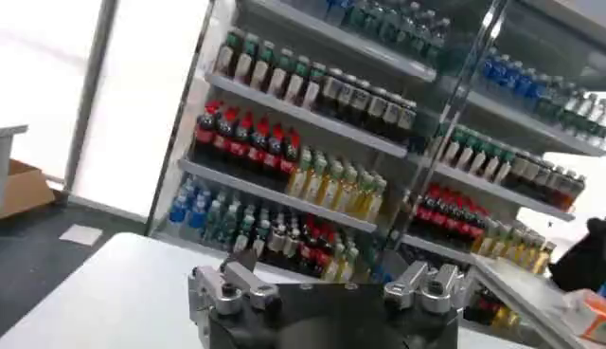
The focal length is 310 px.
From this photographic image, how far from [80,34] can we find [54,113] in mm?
452

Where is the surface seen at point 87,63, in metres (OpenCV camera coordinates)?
(-1.152, -0.614, 1.648)

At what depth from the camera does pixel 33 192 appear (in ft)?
5.195

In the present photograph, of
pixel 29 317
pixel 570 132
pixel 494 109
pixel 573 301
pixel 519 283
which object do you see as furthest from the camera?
pixel 570 132

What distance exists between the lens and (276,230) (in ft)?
4.464

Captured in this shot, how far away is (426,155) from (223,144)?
31.78 inches

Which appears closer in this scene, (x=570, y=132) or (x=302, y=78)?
(x=302, y=78)

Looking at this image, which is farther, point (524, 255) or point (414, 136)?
point (524, 255)

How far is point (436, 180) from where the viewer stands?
1.693 metres

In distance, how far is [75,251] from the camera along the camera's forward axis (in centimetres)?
152.5

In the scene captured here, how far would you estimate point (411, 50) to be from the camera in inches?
52.20

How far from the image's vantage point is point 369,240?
144.7 centimetres

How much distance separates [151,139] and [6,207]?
722 mm

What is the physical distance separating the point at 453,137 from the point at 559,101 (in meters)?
0.553

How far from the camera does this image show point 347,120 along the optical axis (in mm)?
1354

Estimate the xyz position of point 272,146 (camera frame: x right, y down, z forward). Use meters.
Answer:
(-0.130, -0.131, 1.286)

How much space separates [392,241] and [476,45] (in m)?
0.828

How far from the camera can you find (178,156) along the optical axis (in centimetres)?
122.6

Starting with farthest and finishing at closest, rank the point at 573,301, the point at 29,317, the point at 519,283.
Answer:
1. the point at 519,283
2. the point at 573,301
3. the point at 29,317

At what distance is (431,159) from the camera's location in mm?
1229

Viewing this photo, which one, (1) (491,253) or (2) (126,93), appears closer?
(1) (491,253)

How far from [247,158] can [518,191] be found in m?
1.332

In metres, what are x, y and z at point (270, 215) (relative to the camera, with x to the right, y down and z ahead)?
(-0.160, 0.176, 1.488)
